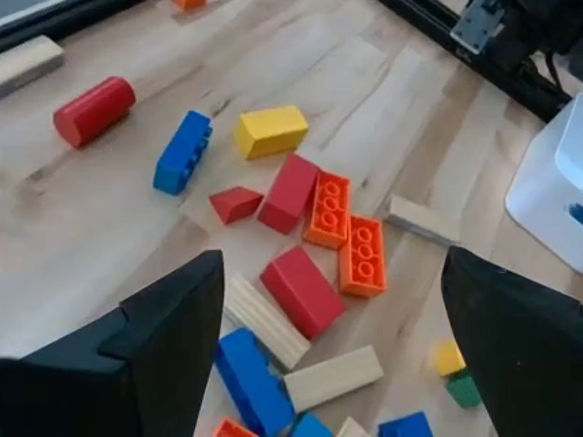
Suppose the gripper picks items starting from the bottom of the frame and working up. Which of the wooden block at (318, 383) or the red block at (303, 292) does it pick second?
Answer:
the red block
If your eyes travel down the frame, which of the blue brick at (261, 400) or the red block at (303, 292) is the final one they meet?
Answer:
the blue brick
